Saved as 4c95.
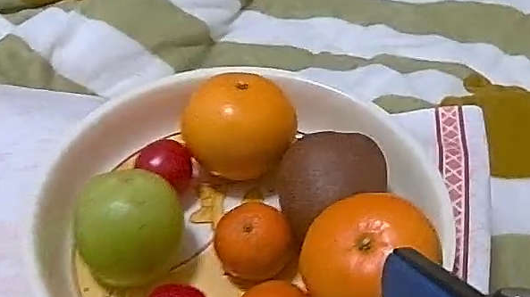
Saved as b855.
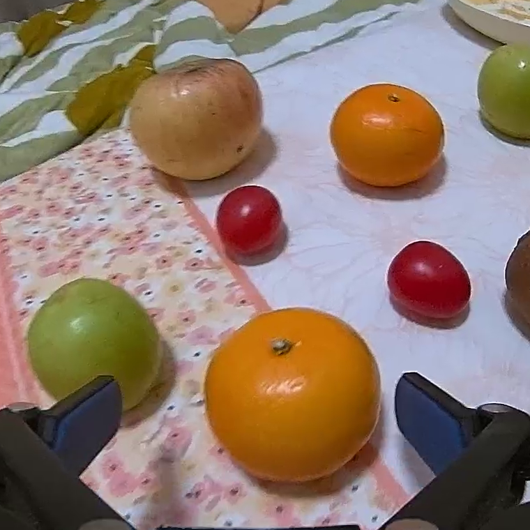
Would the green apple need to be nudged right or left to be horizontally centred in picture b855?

right

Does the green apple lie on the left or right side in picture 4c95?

left

